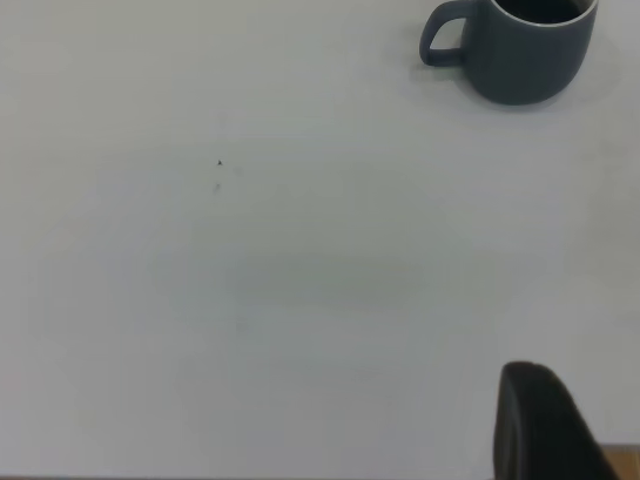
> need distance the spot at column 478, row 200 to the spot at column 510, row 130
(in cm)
Somewhere around 6.8 centimeters.
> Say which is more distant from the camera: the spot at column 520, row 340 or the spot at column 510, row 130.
Probably the spot at column 510, row 130.
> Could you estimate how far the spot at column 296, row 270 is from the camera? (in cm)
Estimated at 51.7 centimeters.
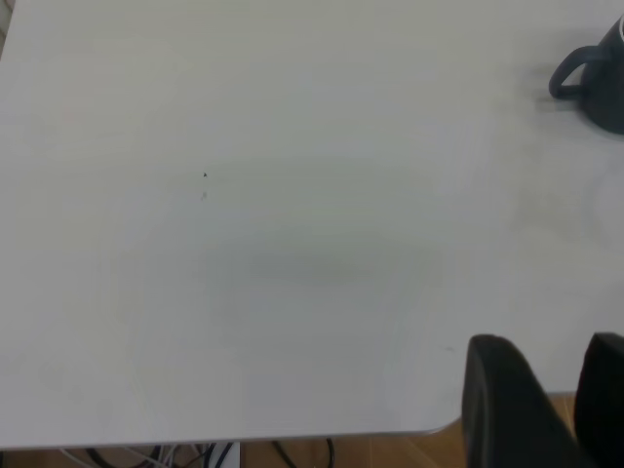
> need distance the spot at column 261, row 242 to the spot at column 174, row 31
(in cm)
Somewhere around 26.8 centimeters.
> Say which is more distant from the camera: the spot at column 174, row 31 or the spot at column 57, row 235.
Probably the spot at column 174, row 31.
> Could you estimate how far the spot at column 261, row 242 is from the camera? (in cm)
Estimated at 52.2 centimeters.
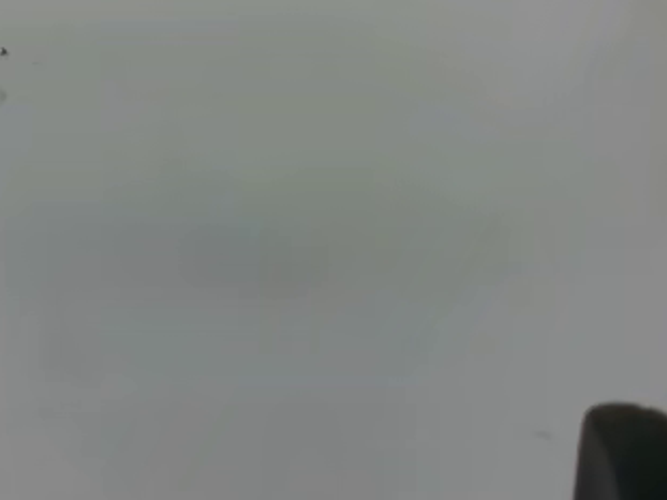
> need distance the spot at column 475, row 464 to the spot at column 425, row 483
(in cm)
Somewhere around 1.9 centimeters.
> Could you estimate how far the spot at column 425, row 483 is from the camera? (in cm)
Estimated at 47.6 centimeters.
